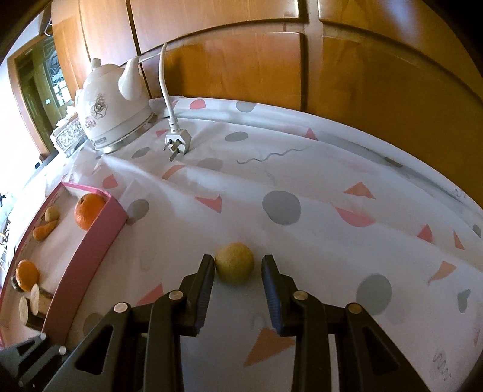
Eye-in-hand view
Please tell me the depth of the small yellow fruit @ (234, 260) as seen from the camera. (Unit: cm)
11.0 centimeters.
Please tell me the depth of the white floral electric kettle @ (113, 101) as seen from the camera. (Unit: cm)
22.3 centimeters.
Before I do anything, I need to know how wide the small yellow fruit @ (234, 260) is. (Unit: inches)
1.0 inches.
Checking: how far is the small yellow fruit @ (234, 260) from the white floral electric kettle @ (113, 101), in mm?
321 millimeters.
